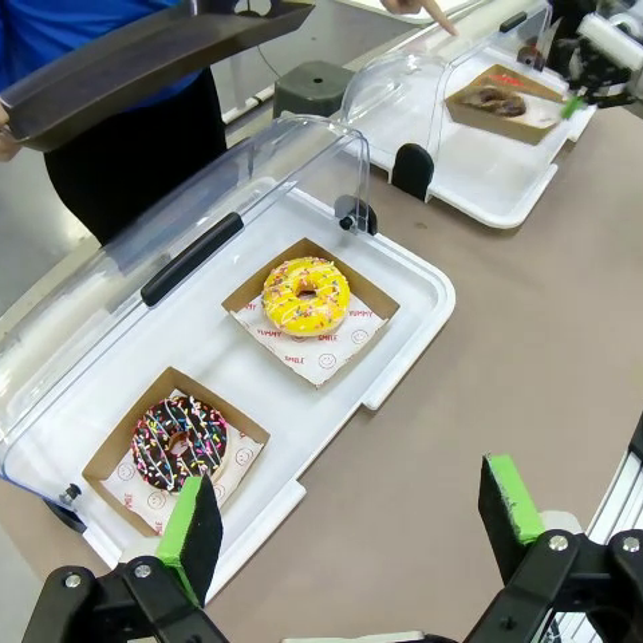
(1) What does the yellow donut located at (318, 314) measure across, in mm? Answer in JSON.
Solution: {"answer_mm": 90}
